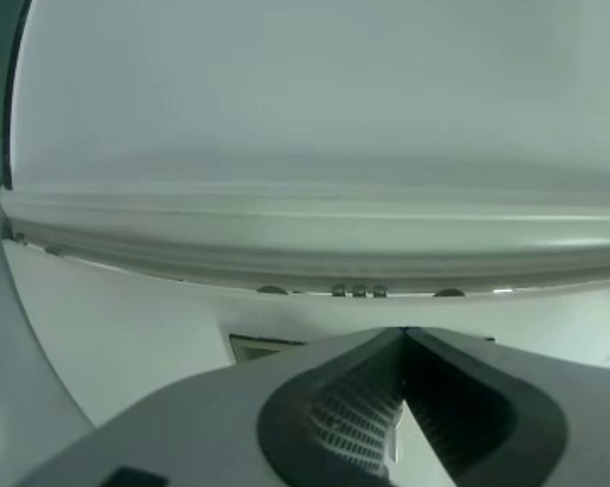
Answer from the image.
Prompt: Compute the depth of the point at (322, 218) in camera coordinates. Use a full sentence.
Response: From the lens, the point at (322, 218) is about 0.295 m away.

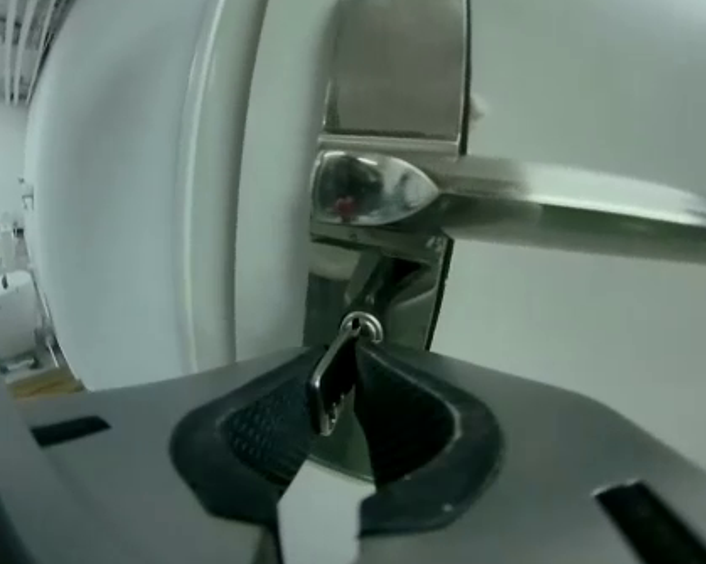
Prompt: Compute the depth of the point at (476, 110) in camera coordinates. Use a full sentence.
Response: From the lens, the point at (476, 110) is about 0.095 m away.

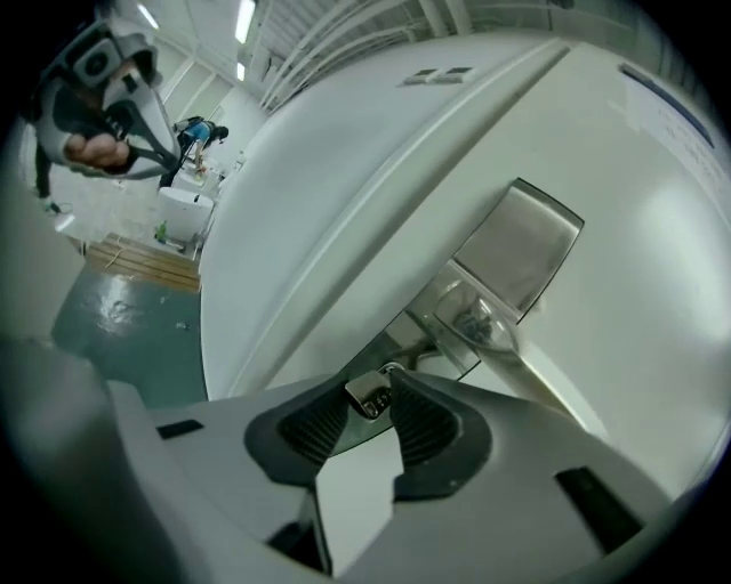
Prompt: Compute the depth of the point at (399, 205) in camera coordinates. Use a full sentence.
Response: From the lens, the point at (399, 205) is about 0.197 m away.

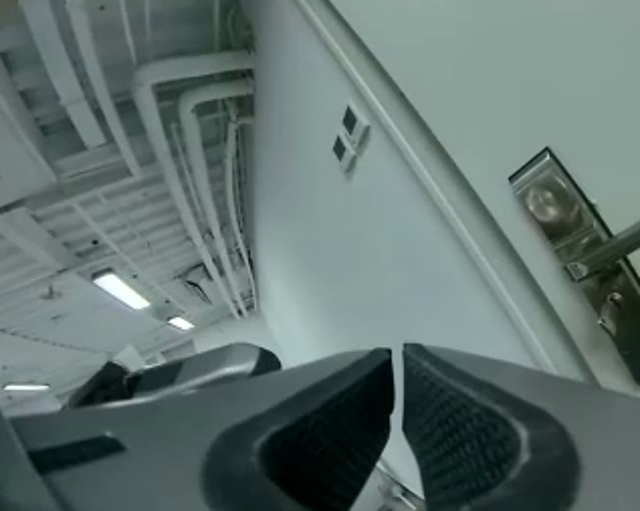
Prompt: Compute the depth of the point at (166, 101) in camera coordinates. Use a full sentence.
Response: From the lens, the point at (166, 101) is about 1.425 m away.

